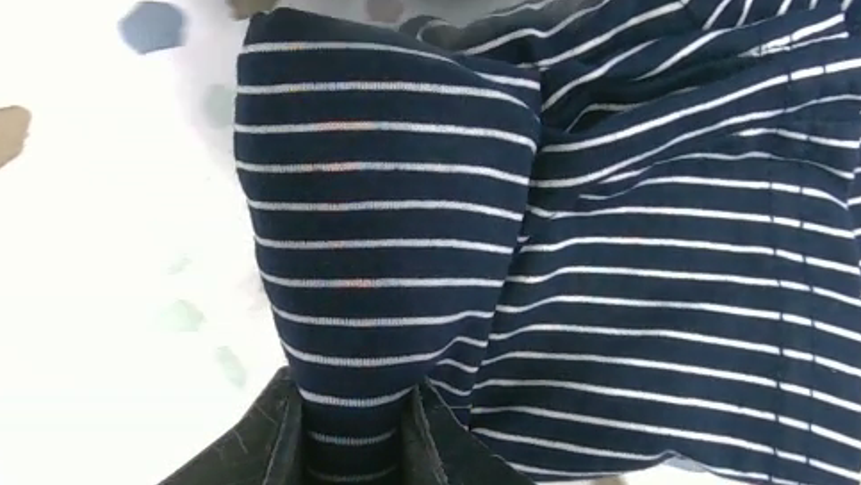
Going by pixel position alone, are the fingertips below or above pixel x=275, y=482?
above
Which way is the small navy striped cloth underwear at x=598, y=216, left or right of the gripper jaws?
right
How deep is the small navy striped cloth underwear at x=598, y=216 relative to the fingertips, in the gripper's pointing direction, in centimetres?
approximately 2.2 cm
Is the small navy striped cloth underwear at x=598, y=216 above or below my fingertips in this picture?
above
